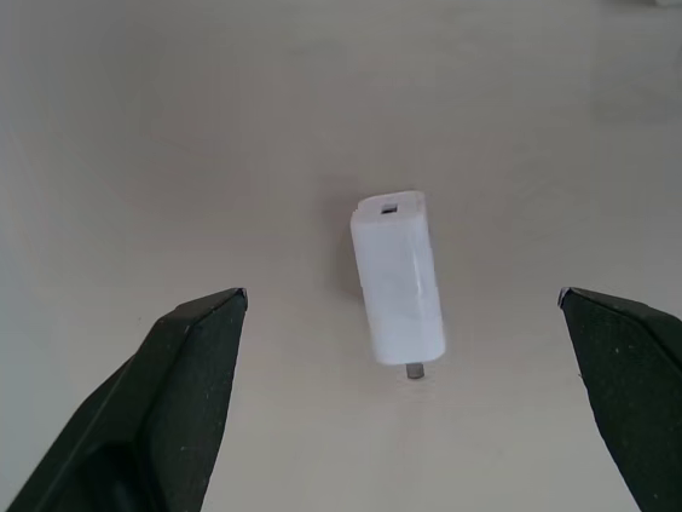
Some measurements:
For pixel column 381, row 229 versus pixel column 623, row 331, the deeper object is pixel column 381, row 229.
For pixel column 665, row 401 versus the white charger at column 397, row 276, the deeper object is the white charger at column 397, row 276.
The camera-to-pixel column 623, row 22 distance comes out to 0.134 m.
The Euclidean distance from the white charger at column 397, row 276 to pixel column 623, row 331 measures 0.070 m.
